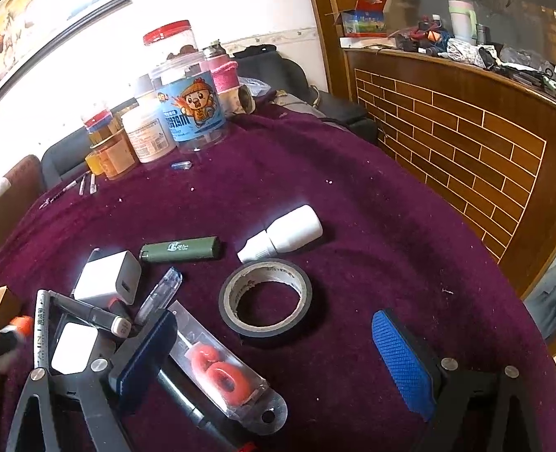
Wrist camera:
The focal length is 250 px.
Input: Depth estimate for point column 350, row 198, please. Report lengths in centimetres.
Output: Point column 350, row 198 is at a depth of 23 centimetres.
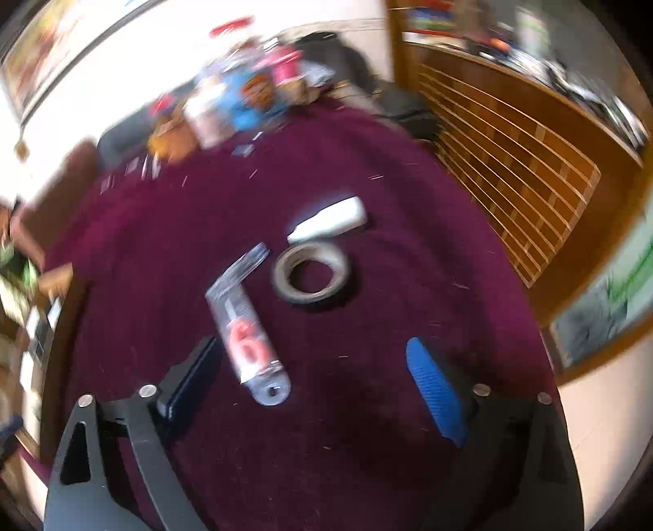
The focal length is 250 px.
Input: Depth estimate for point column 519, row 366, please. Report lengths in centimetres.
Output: Point column 519, row 366 is at a depth of 13 centimetres.
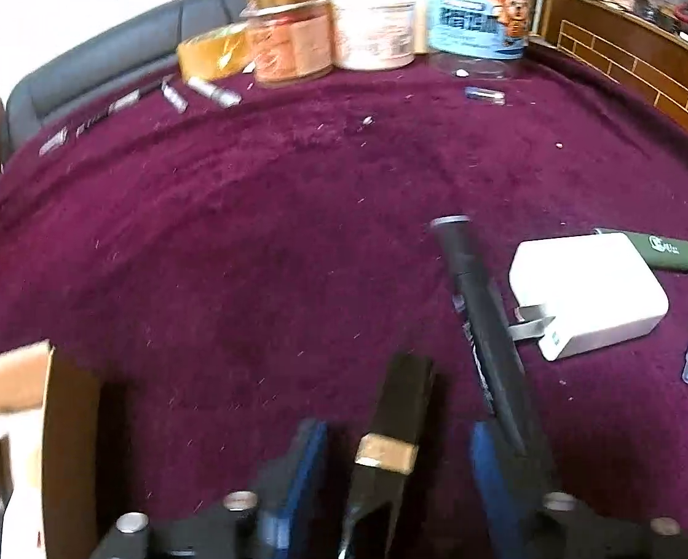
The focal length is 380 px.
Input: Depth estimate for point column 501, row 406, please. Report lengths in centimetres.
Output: Point column 501, row 406 is at a depth of 11 centimetres.
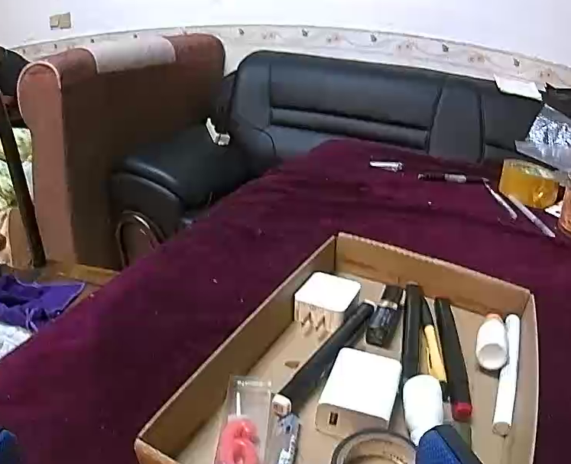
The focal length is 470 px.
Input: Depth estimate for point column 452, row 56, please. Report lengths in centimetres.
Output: Point column 452, row 56 is at a depth of 172 centimetres.
